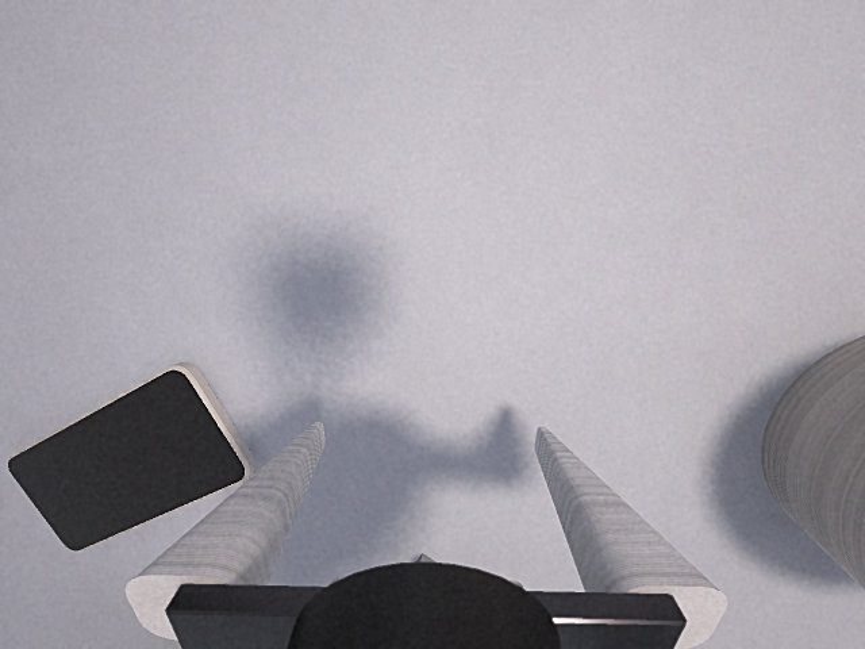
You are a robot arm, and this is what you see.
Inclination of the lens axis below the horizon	75°
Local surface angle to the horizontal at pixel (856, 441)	87°
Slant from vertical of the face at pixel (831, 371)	4°
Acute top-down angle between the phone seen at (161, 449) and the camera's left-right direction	28°
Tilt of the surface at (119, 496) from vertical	90°
